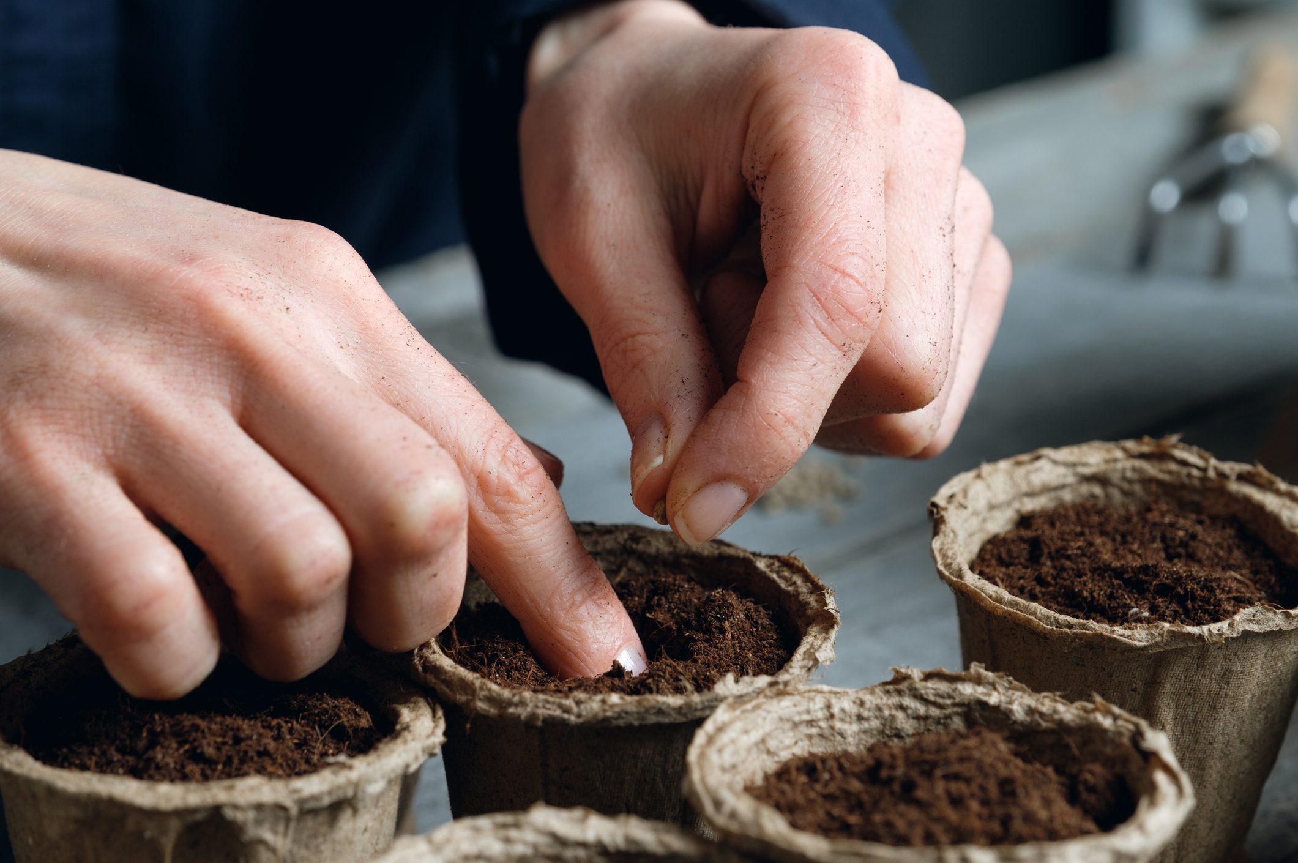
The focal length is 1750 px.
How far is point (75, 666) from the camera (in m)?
0.308
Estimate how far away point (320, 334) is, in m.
0.294
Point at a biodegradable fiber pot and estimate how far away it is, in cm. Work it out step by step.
Location: (899, 720)
Endpoints: (685, 759), (1188, 779)
Span in the image = √((1188 − 685)² + (779 − 759)²) = 503 px
Physical span ≈ 8.0 cm
Distance = focal length × physical span / span in the image = 1750 × 8.0 / 503 = 27.8 cm
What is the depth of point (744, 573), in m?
0.345
